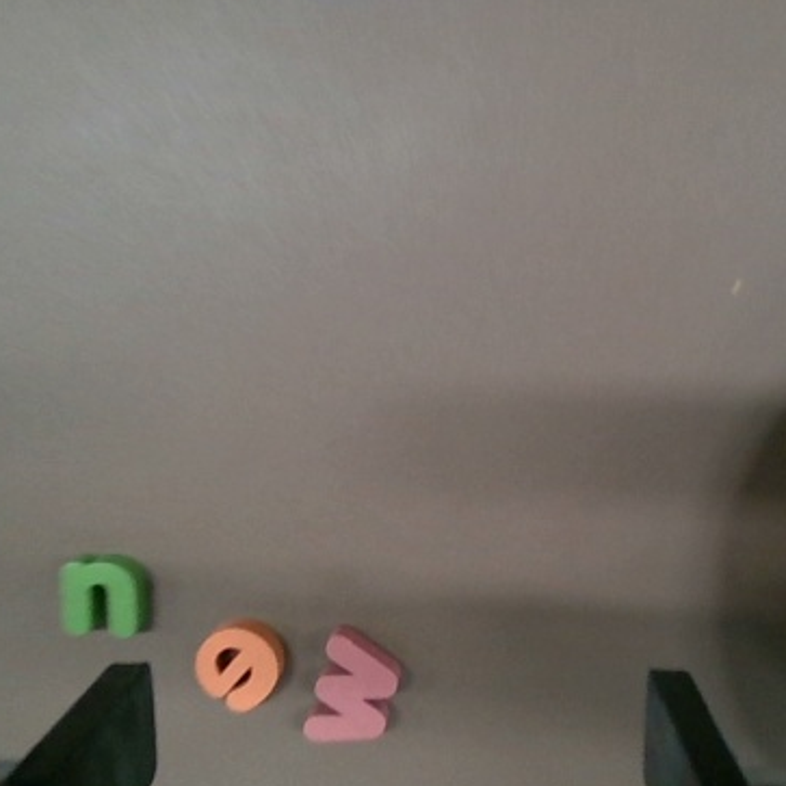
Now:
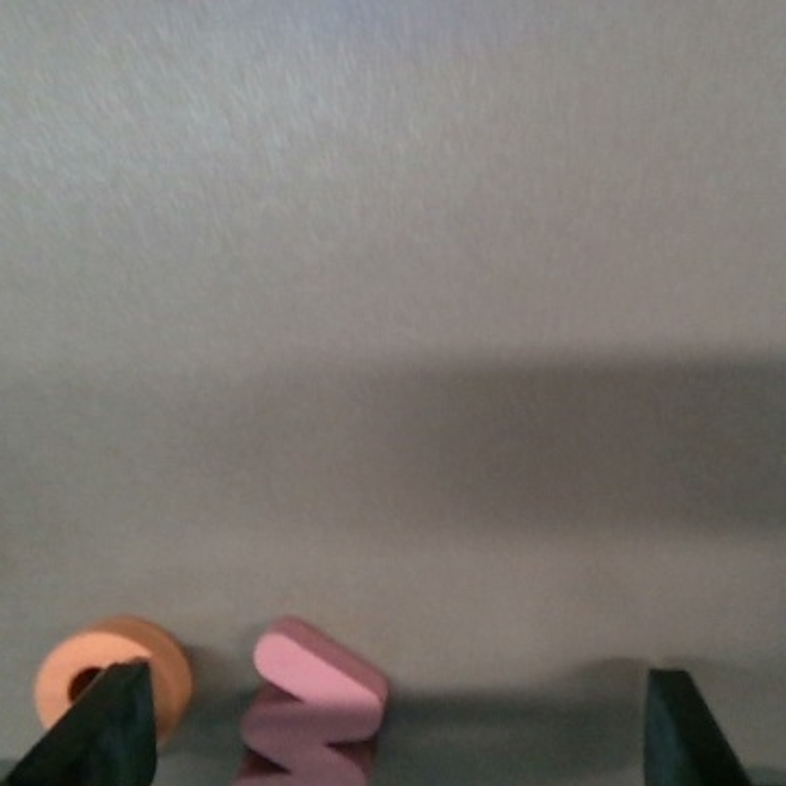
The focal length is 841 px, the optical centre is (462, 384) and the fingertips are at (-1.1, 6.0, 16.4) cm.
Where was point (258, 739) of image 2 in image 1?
[324, 694]
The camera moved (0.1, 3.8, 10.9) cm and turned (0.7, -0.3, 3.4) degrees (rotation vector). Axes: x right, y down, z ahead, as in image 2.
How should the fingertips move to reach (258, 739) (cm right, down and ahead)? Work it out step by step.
Match in image 1: (324, 694)
Lens distortion: small
Without the rotation = (324, 694) rotated by (-0.7, 0.3, -3.4) degrees = (347, 713)
Shift in x = 347 − 258 = 89 px
Pixels from centre = 347 − 462 = -115 px
Depth = (focal length × move right − pixels from centre × move ahead) ÷ shift = (841 × 0.1 − (-115) × 10.9) ÷ 89 = (84.1 − (-1253.5)) ÷ 89 = 1337.6 ÷ 89 = 15.0 cm
Right of the camera = (x − centre x) × depth ÷ focal length = (258 − 462) × 15.0 ÷ 841 = -3.6 cm
Down from the camera = (y − centre y) × depth ÷ focal length = (739 − 384) × 15.0 ÷ 841 = 6.3 cm
Offset = (right, down, depth) − fingertips = (-3.6, 6.3, 15.0) − (-1.1, 6.0, 16.4) = (-2.5, 0.3, -1.4) cm
Is that point where the fingertips would close? maybe
